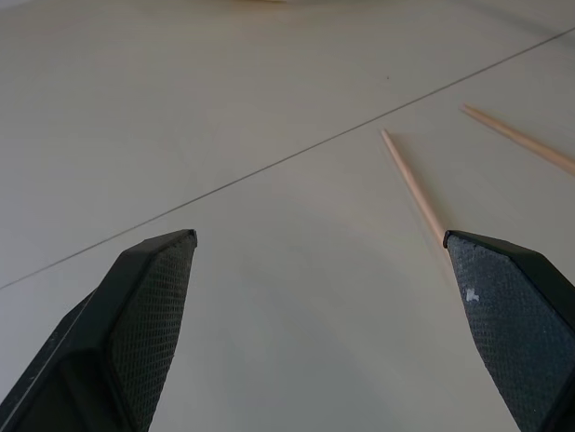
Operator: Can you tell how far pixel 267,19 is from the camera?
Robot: 35.9 centimetres from the camera.
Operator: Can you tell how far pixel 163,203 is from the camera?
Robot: 24.0 centimetres from the camera.
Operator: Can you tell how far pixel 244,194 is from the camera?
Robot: 23.9 centimetres from the camera.
